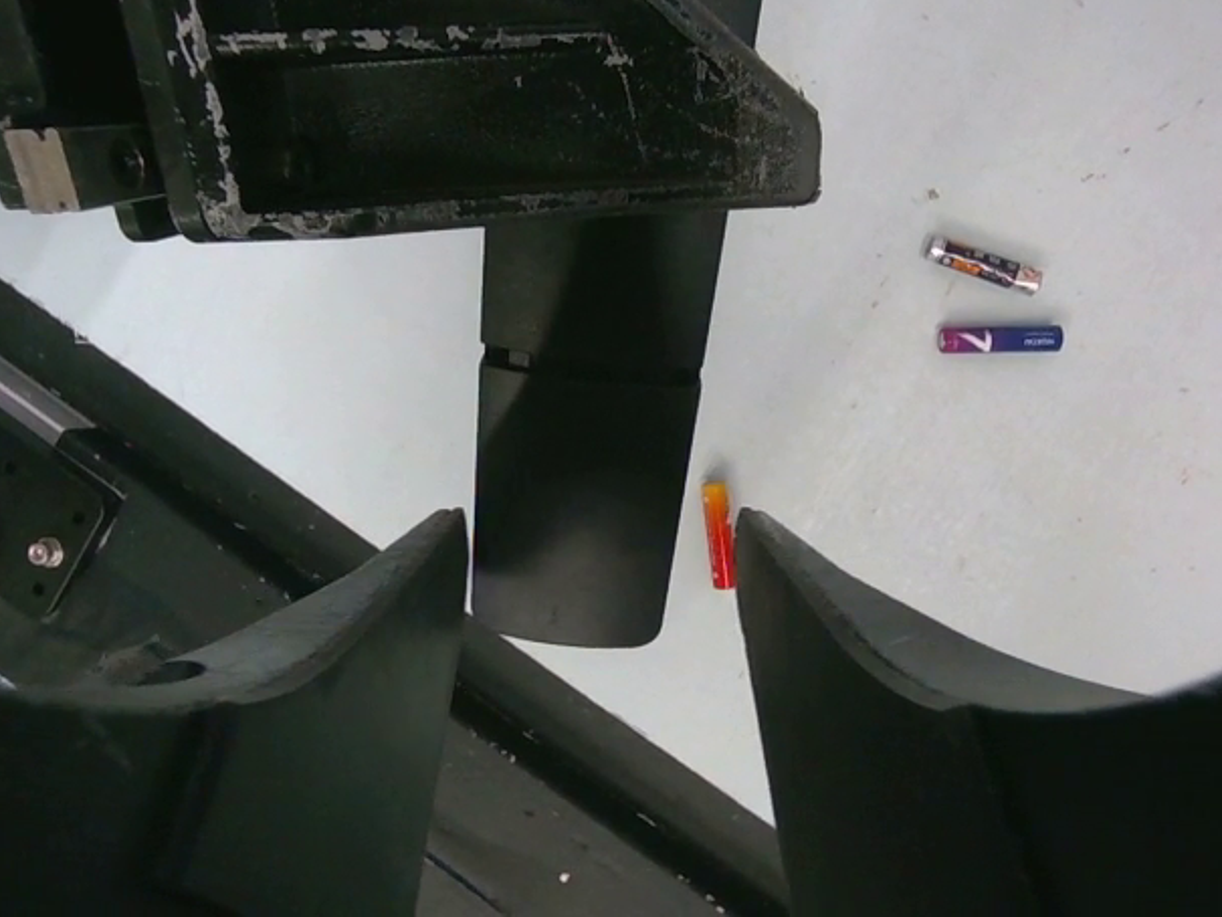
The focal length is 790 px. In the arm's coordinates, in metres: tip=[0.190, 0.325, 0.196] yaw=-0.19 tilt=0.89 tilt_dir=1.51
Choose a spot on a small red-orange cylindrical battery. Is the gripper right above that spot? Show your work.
Small red-orange cylindrical battery: pixel (720, 528)
Where the gripper would land: (598, 526)
Offset right in the image ≈ 0.018 m
Offset up in the image ≈ -0.022 m
Image right, in the arm's axes = (cos(yaw), sin(yaw)) = (cos(-0.19), sin(-0.19)) = (0.982, -0.189)
Image up, in the arm's axes = (-sin(yaw), cos(yaw)) = (0.189, 0.982)
Move = offset right * image right + offset up * image up = 0.018 * (0.982, -0.189) + (-0.022) * (0.189, 0.982) = (0.014, -0.025) m
Target = tip + move = (0.190, 0.325) + (0.014, -0.025) = (0.204, 0.300) m
Length of the move = sqrt(0.014^2 + (-0.025)^2) = 0.029 m
Lined up (within 0.02 m)? 0.029 >= 0.02, so no
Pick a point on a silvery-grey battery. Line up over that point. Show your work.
Silvery-grey battery: pixel (974, 261)
Where the gripper would land: (598, 526)
Offset right in the image ≈ 0.116 m
Offset up in the image ≈ 0.081 m
Image right, in the arm's axes = (cos(yaw), sin(yaw)) = (cos(-0.19), sin(-0.19)) = (0.982, -0.189)
Image up, in the arm's axes = (-sin(yaw), cos(yaw)) = (0.189, 0.982)
Move = offset right * image right + offset up * image up = 0.116 * (0.982, -0.189) + 0.081 * (0.189, 0.982) = (0.129, 0.058) m
Target = tip + move = (0.190, 0.325) + (0.129, 0.058) = (0.319, 0.383) m
Length of the move = sqrt(0.129^2 + 0.058^2) = 0.141 m
Already lined up (within 0.02 m)? 0.141 >= 0.02, so no
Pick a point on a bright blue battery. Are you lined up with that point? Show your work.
Bright blue battery: pixel (952, 340)
Where the gripper would land: (598, 526)
Offset right in the image ≈ 0.108 m
Offset up in the image ≈ 0.051 m
Image right, in the arm's axes = (cos(yaw), sin(yaw)) = (cos(-0.19), sin(-0.19)) = (0.982, -0.189)
Image up, in the arm's axes = (-sin(yaw), cos(yaw)) = (0.189, 0.982)
Move = offset right * image right + offset up * image up = 0.108 * (0.982, -0.189) + 0.051 * (0.189, 0.982) = (0.116, 0.030) m
Target = tip + move = (0.190, 0.325) + (0.116, 0.030) = (0.306, 0.355) m
Length of the move = sqrt(0.116^2 + 0.030^2) = 0.120 m
Lined up (within 0.02 m)? 0.120 >= 0.02, so no
